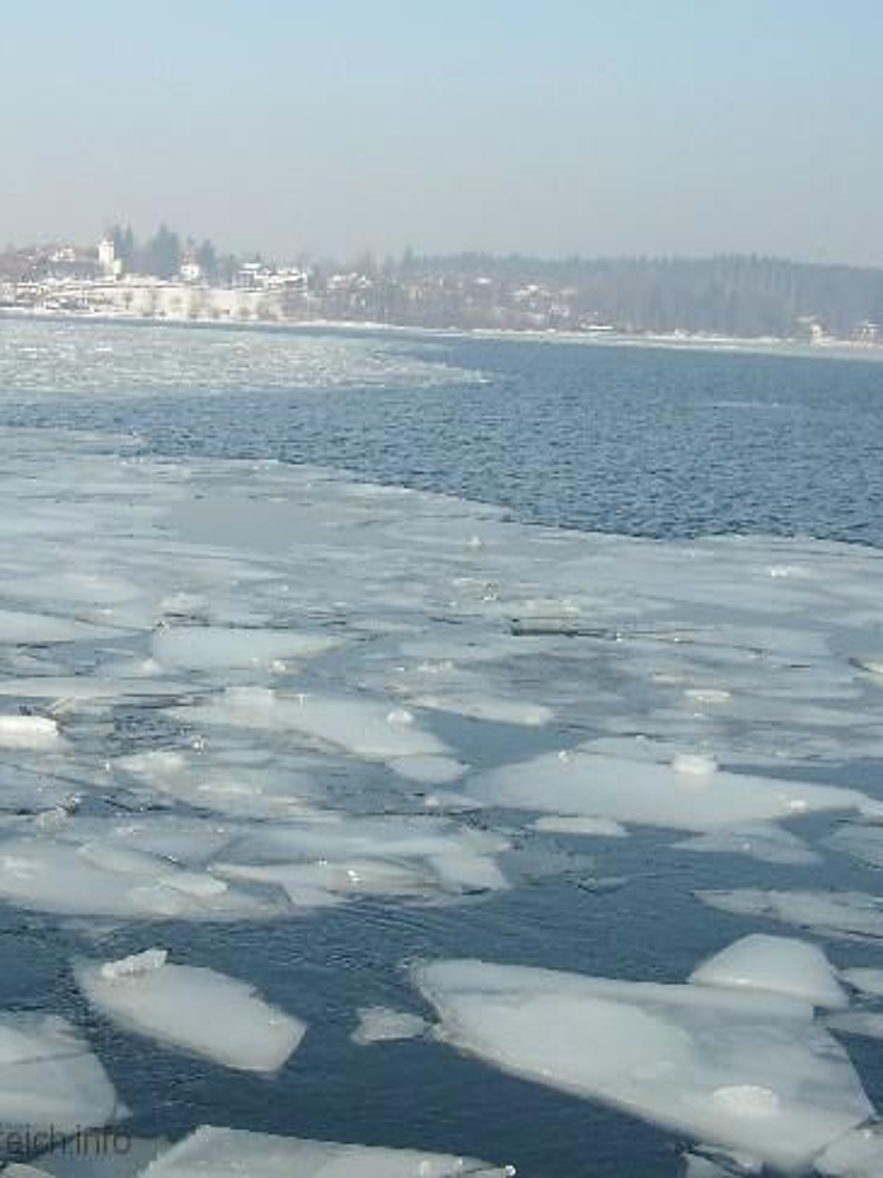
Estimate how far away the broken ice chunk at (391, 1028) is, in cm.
500.0
